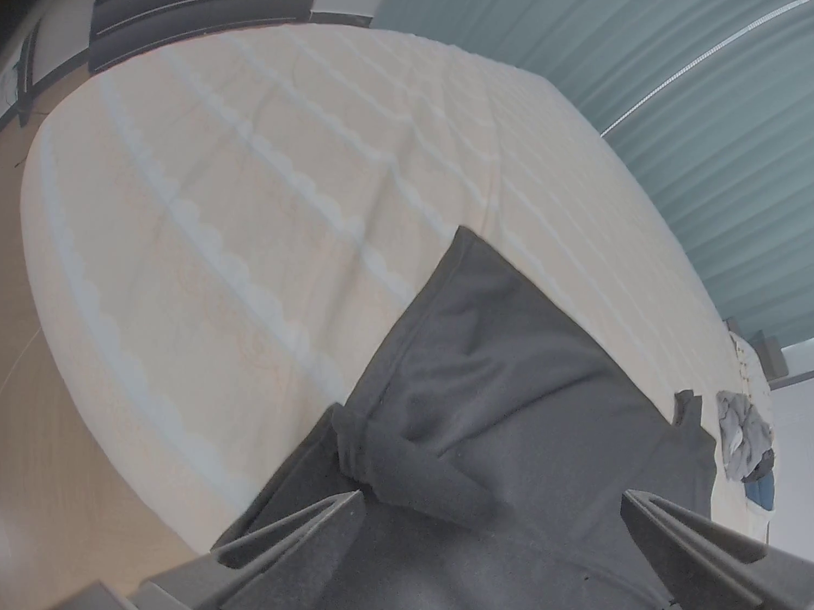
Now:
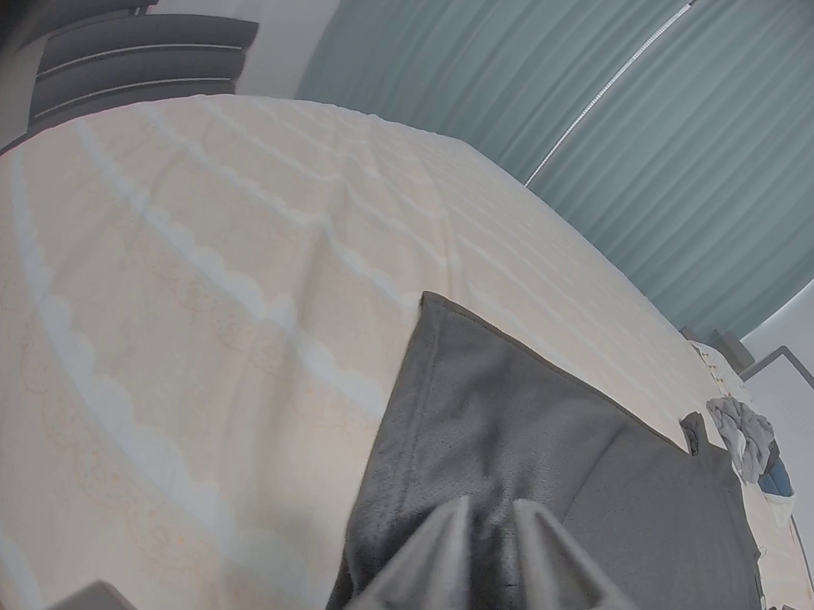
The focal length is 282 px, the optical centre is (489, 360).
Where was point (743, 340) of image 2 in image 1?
[784, 350]
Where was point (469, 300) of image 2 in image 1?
[497, 238]
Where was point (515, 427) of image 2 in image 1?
[502, 337]
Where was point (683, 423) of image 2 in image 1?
[677, 396]
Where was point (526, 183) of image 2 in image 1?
[603, 131]
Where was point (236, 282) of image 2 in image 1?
[323, 201]
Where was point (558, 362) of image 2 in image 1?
[563, 303]
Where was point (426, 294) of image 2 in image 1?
[461, 227]
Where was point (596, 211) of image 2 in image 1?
[670, 176]
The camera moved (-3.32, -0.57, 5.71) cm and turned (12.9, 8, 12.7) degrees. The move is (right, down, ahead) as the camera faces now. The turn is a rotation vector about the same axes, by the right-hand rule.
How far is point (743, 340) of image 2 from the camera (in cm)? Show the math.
Same point in image 1: (784, 350)
Lens distortion: too large to triangulate
Estimated depth ≈ 154.4 cm
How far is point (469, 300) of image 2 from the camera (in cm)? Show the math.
Same point in image 1: (497, 238)
Lens distortion: small
Without the rotation = (497, 238) rotated by (-12.9, -8, -12.7) degrees = (440, 312)
Parallax in x = 440 - 469 = -29 px
Pixels from centre = 440 - 489 = -49 px
Depth = (focal length × move right - pixels from centre × move ahead) / parallax = (282 × (-3.32) - (-49) × 5.71) / (-29) = (-936.24 - (-279.79)) / (-29) = -656.45 / (-29) = 22.6 cm
